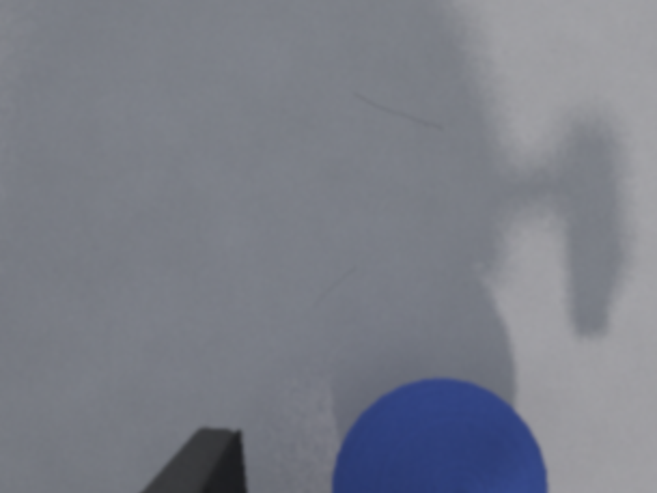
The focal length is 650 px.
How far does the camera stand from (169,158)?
169 mm

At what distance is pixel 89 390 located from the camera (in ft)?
0.503

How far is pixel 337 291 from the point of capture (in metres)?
0.159

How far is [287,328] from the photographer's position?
15.7 centimetres

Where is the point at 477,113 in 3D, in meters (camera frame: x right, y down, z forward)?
(0.040, -0.036, 0.173)

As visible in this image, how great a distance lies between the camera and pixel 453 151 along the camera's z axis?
6.67 inches

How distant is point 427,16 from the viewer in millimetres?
181

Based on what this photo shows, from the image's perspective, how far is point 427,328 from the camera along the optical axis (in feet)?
0.513

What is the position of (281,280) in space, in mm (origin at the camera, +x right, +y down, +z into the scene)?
(-10, 8, 160)

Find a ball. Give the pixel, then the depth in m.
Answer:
(440, 491), 0.106 m

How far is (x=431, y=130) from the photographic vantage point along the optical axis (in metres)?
0.171

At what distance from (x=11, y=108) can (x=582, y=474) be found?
161 mm
